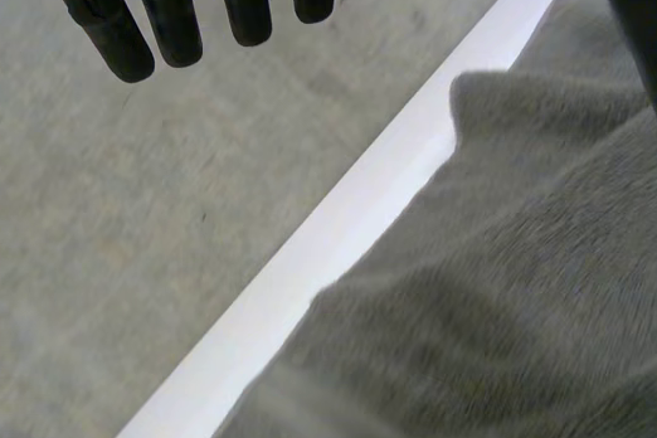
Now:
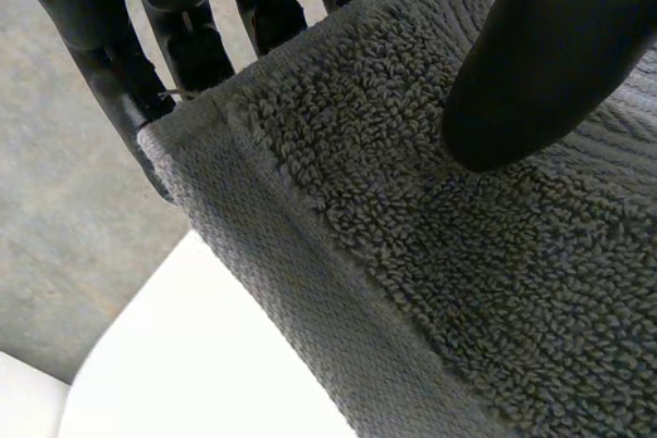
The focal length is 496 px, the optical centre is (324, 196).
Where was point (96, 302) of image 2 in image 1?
[87, 436]
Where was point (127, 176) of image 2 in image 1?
[127, 321]
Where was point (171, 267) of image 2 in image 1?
[158, 403]
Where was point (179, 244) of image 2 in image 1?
[165, 382]
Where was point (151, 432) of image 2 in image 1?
out of view
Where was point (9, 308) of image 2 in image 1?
out of view
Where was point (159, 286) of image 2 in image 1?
[146, 420]
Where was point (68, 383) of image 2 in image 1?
out of view
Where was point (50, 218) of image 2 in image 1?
[57, 358]
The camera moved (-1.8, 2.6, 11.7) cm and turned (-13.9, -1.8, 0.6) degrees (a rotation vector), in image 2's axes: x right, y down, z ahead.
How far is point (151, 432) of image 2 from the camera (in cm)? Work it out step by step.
Match in image 1: out of view, so can't triangulate
Depth by eye ≈ 30.3 cm
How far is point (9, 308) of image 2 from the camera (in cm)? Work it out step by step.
Match in image 1: out of view, so can't triangulate
Depth by eye ≈ 48.0 cm
